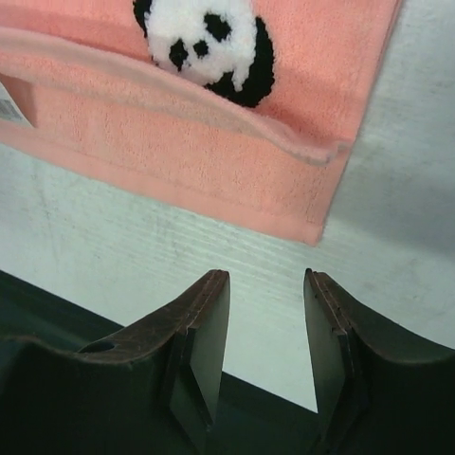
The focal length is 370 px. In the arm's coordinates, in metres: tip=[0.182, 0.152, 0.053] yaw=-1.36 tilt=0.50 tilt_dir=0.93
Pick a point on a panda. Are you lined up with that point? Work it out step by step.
Panda: pixel (208, 46)
Going straight down, the gripper lands at: (297, 214)
Offset right in the picture ≈ -0.043 m
Offset up in the picture ≈ 0.079 m
Picture right, in the arm's axes = (cos(yaw), sin(yaw)) = (cos(-1.36), sin(-1.36)) = (0.209, -0.978)
Picture up, in the arm's axes = (-sin(yaw), cos(yaw)) = (0.978, 0.209)
Move = offset right × picture right + offset up × picture up = -0.043 × (0.209, -0.978) + 0.079 × (0.978, 0.209) = (0.068, 0.059) m
New position = tip + move = (0.182, 0.152) + (0.068, 0.059) = (0.250, 0.211) m
Length of the move = √(0.068² + 0.059²) = 0.090 m
Lined up (within 0.02 m)? 0.090 ≥ 0.02, so no
